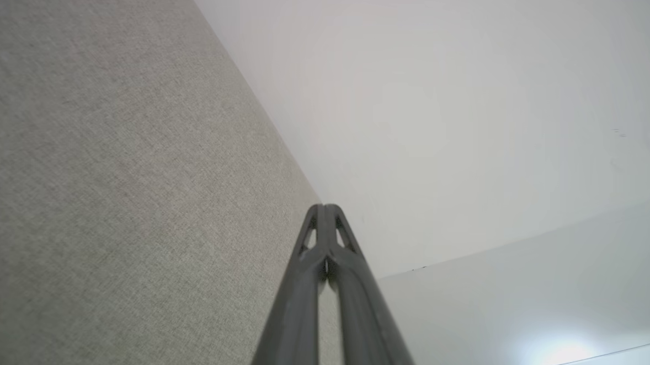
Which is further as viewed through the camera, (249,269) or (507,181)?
(507,181)

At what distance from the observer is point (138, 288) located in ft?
0.507

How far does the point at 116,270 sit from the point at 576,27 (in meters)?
0.665

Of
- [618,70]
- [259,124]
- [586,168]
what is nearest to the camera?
[259,124]

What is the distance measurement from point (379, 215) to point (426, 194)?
0.450 feet

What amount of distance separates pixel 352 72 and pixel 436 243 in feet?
1.761

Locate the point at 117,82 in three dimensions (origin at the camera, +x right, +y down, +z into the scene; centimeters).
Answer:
(-14.7, -7.1, 18.4)

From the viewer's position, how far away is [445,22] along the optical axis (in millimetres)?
447

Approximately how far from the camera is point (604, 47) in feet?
1.375

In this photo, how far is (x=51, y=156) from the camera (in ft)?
0.442

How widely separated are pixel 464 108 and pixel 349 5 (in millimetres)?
299

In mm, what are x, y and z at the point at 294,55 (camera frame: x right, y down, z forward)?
(-59, -249, 513)

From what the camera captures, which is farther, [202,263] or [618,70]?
[618,70]

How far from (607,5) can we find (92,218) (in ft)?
2.288

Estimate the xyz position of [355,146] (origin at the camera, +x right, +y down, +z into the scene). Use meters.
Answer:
(0.069, -0.086, 0.622)

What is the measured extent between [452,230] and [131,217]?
2.467 ft

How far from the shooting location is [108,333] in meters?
0.137

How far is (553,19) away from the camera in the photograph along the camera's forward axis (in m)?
0.410

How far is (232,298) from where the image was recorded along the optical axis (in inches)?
8.21

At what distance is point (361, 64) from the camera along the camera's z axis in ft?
1.682

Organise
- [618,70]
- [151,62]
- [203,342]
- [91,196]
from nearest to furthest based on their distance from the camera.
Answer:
[91,196], [203,342], [151,62], [618,70]

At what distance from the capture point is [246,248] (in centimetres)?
23.9

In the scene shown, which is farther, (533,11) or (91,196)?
(533,11)
